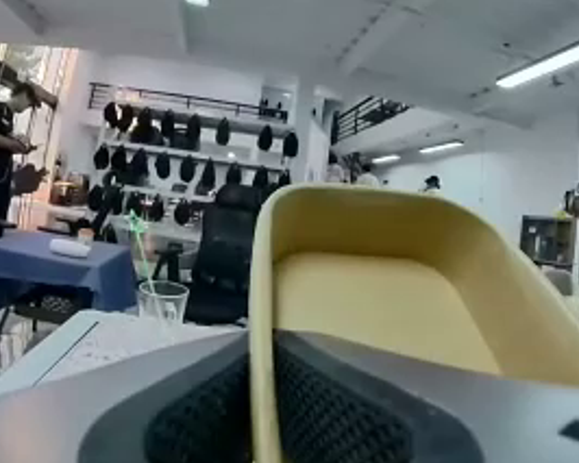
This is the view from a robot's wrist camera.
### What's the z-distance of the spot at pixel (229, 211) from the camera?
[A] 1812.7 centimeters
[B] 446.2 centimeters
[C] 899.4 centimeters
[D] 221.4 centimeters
D

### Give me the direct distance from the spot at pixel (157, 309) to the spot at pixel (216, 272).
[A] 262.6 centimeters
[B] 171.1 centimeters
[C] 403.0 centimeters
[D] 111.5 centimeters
B

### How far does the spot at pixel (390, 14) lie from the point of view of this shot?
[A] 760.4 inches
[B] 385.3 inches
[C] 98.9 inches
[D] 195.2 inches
C

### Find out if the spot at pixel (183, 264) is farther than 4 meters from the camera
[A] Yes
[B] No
B

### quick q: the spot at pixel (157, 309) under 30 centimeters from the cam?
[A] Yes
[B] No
B

